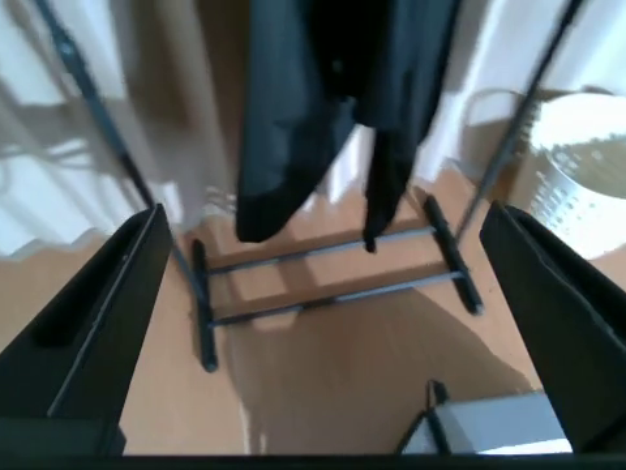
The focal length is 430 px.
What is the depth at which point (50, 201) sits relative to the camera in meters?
1.137

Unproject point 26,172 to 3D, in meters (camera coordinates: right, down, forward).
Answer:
(-0.712, -0.154, 1.026)

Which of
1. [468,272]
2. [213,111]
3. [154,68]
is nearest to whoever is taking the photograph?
[154,68]

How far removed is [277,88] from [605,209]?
982 mm

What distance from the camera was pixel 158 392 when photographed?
3.672ft

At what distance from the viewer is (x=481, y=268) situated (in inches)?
49.88

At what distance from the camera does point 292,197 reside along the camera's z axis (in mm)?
578

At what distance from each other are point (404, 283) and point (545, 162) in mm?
488

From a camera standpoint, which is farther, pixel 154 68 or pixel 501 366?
pixel 501 366

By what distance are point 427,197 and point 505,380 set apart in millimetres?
594

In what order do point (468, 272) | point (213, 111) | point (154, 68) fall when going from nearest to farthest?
1. point (154, 68)
2. point (213, 111)
3. point (468, 272)

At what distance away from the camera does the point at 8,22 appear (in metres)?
0.714

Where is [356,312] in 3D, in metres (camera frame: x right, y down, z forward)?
(0.124, 0.224, 1.233)

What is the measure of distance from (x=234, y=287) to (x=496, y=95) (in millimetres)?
943

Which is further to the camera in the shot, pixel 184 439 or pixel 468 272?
pixel 468 272

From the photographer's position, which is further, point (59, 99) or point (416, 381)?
point (416, 381)

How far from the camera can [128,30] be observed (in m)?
0.784

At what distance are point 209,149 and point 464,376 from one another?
903 mm

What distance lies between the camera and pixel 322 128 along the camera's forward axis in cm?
53.5

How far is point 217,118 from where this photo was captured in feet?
3.425

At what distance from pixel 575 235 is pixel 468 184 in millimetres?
378

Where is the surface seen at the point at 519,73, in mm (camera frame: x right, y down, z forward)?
(544, -425, 1136)

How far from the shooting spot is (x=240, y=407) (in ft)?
3.596
